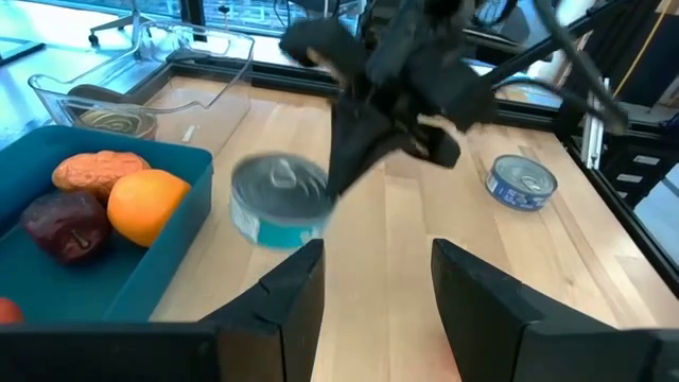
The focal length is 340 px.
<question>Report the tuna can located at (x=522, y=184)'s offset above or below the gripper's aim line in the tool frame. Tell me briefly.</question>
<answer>Shift 90 millimeters down.</answer>
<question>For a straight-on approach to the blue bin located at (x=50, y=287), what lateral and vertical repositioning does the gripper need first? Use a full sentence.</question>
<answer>The sideways and vertical offset from the gripper's axis to the blue bin located at (x=50, y=287) is 268 millimeters left and 123 millimeters down.</answer>
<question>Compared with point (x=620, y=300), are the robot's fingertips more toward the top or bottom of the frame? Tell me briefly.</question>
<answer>The robot's fingertips are nearer the top of the frame than point (x=620, y=300).</answer>
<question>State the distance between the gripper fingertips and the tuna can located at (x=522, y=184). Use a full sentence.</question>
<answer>The distance from the fingertips to the tuna can located at (x=522, y=184) is 425 millimeters.</answer>
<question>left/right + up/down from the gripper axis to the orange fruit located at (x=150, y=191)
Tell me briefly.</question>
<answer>It's 188 millimeters left and 49 millimeters down.</answer>
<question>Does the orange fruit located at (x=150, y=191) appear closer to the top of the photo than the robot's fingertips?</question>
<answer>Yes.</answer>
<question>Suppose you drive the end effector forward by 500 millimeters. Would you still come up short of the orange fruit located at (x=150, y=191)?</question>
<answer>no</answer>
